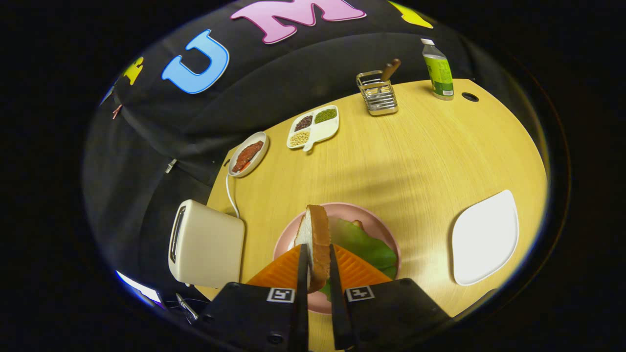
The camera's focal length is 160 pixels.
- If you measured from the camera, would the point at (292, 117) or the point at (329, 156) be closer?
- The point at (329, 156).
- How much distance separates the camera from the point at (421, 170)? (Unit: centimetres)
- About 22.7 cm.
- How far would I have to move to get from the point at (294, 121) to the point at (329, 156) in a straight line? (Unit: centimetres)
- About 23.5 cm.
